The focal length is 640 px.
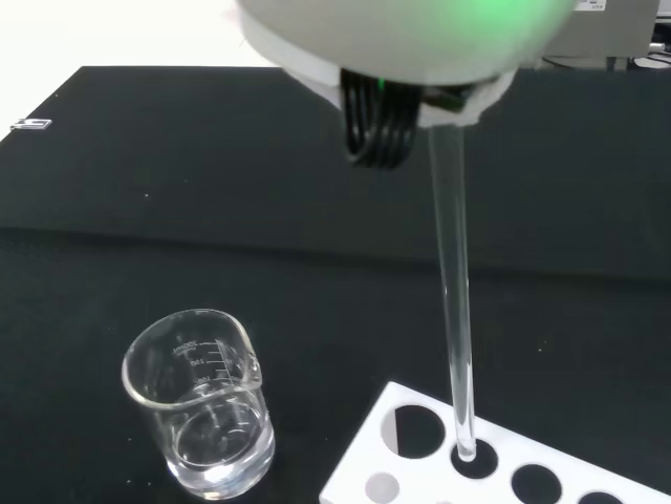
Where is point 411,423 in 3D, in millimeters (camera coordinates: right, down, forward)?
(36, 85, 321)

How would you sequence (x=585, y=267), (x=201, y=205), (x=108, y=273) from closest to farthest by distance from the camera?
(x=585, y=267)
(x=108, y=273)
(x=201, y=205)

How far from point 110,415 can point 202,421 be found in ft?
0.43

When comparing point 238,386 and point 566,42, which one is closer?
point 238,386

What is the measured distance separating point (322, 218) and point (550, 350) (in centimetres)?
23.0

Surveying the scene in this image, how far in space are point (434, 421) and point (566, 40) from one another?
6.685 ft

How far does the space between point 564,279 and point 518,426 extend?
0.456 ft

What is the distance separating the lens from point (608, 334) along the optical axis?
1.480 ft

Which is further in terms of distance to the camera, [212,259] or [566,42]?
[566,42]

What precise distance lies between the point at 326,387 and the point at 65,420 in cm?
17.9

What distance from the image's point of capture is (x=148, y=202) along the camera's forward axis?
2.036 feet

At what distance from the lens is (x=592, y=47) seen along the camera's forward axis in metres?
2.08

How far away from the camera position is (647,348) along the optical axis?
440 millimetres

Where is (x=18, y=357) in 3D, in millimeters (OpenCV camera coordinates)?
(-241, 79, 487)

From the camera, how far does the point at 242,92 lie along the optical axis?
76.9 centimetres

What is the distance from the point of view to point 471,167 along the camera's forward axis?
61.3 centimetres

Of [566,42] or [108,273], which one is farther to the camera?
[566,42]

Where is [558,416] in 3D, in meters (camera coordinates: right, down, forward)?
(0.139, 0.103, 0.408)

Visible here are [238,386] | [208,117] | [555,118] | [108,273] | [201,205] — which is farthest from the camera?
[208,117]

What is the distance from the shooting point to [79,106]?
783mm

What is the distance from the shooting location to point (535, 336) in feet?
1.50

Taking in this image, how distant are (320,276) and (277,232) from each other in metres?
0.07

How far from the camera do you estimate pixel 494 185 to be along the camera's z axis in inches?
23.17
